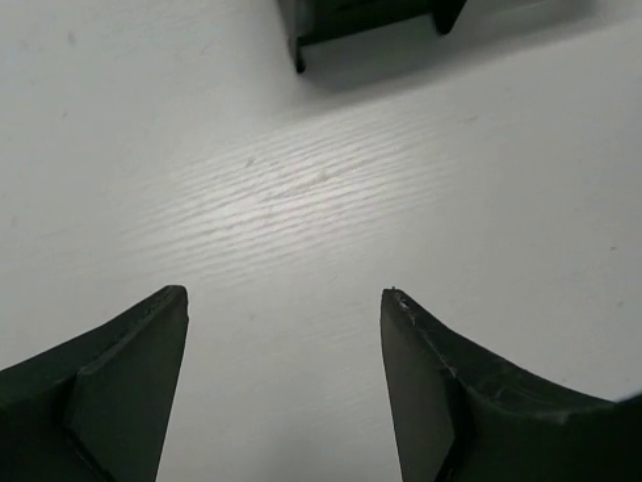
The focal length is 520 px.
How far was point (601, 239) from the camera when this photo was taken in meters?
0.33

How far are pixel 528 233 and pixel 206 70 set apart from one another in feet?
0.76

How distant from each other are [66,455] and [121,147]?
27.9 centimetres

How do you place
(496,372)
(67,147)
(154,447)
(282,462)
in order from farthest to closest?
(67,147), (282,462), (154,447), (496,372)

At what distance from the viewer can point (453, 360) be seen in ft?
0.30

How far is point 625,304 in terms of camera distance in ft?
1.06

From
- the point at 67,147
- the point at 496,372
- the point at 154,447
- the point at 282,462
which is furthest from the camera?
the point at 67,147

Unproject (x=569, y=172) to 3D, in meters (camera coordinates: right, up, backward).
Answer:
(0.159, 0.044, -0.335)

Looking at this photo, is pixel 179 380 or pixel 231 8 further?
pixel 231 8

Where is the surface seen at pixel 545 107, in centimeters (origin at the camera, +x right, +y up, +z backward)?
(14.7, 8.8, -34.1)

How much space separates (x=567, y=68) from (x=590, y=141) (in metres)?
0.05

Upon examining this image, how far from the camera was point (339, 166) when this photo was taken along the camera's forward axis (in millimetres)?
328

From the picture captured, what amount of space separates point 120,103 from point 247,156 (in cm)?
9.1

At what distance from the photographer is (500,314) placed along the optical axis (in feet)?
1.04

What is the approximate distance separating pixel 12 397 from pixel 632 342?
34.5cm

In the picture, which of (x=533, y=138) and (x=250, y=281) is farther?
(x=533, y=138)

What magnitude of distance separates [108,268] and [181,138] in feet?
0.31

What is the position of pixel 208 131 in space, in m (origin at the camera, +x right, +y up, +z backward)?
(-0.072, 0.070, -0.327)

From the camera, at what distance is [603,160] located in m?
0.34

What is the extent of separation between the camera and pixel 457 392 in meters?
0.08

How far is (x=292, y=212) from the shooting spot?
32.2 cm

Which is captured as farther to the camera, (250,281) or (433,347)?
(250,281)

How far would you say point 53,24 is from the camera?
1.094 ft
